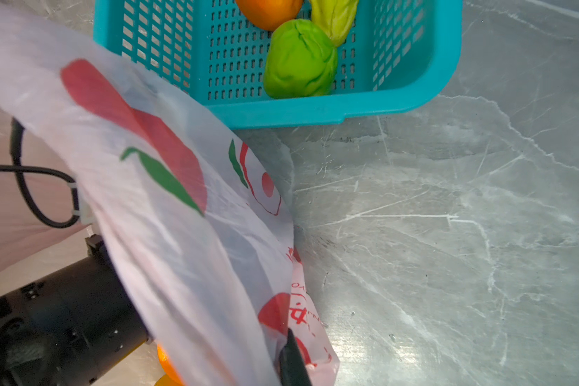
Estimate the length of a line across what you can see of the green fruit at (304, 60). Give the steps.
Physical span ≈ 6.1 cm
Edge pixels: (267, 55), (336, 65)
Span in pixels = √((336 − 267)² + (65 − 55)²) = 70 px
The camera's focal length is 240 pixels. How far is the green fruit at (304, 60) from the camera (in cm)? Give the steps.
Depth = focal length × physical span ÷ span in pixels = 240 × 6.1 ÷ 70 = 20.9 cm
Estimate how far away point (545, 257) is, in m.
0.205
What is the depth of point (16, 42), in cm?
6.2
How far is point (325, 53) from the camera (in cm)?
19.9
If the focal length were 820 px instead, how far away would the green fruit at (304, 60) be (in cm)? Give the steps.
Depth = focal length × physical span ÷ span in pixels = 820 × 6.1 ÷ 70 = 71.5 cm
